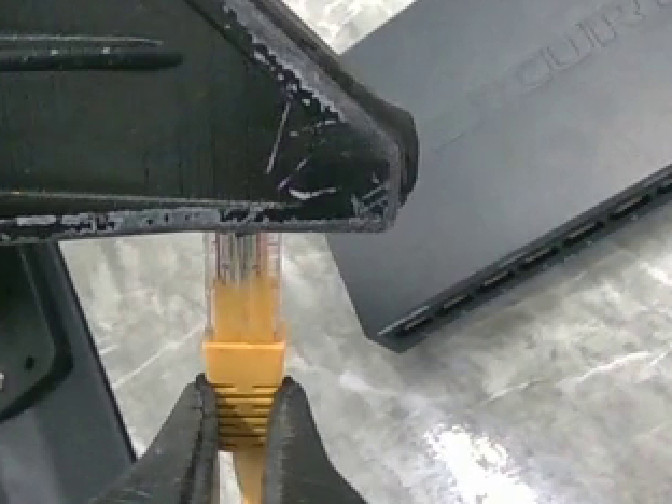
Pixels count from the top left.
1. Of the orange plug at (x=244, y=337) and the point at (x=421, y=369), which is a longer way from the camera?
point at (x=421, y=369)
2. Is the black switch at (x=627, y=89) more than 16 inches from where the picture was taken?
No
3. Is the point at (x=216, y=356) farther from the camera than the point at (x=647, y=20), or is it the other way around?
point at (x=647, y=20)
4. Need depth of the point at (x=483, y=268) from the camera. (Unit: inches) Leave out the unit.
9.9
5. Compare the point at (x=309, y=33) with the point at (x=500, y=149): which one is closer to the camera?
point at (x=309, y=33)
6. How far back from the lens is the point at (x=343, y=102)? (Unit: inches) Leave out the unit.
4.4
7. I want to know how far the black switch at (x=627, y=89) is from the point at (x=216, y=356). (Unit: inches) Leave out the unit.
6.6
